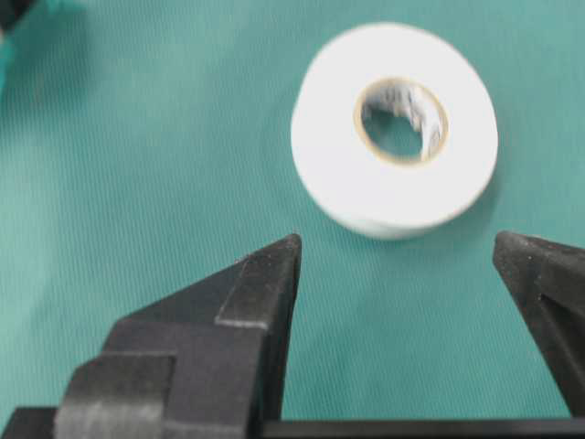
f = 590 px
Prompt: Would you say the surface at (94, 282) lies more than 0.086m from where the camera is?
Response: Yep.

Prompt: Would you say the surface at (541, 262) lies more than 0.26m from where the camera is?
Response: Nope.

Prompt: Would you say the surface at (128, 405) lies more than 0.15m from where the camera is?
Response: Nope.

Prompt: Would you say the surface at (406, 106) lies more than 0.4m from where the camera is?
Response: Nope.

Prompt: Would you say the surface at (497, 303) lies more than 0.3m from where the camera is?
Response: Nope.

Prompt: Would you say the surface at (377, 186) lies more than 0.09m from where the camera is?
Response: Yep.

